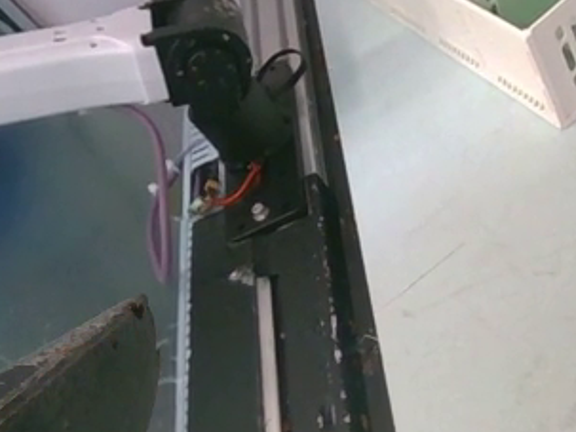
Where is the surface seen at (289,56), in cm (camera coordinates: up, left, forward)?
(15.0, -0.4, 77.8)

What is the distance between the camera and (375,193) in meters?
0.62

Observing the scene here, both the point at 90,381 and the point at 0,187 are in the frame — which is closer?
the point at 90,381

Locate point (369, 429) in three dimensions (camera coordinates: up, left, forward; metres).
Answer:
(-0.131, -0.051, 0.503)

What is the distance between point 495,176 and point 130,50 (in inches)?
10.76

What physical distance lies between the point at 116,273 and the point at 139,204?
75 millimetres

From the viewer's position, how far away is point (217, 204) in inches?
27.37

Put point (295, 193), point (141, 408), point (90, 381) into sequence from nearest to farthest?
point (90, 381), point (141, 408), point (295, 193)

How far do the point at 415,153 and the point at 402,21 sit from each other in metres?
0.17

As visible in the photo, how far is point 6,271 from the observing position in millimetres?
810

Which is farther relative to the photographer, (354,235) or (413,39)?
(413,39)

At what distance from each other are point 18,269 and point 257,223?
27.5 centimetres

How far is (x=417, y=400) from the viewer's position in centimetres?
49.1

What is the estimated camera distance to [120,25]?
0.61m

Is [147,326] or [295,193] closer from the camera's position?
[147,326]

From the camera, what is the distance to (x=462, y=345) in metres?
0.50

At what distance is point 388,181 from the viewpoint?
24.35 inches

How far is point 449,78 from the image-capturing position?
25.61 inches

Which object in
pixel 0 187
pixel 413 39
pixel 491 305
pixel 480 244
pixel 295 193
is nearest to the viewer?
pixel 491 305

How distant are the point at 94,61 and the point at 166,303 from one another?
0.19m

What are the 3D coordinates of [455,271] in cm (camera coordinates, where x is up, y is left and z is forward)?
(-3.7, -11.1, 53.4)

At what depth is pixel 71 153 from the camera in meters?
0.89

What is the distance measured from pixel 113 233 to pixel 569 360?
0.44 m
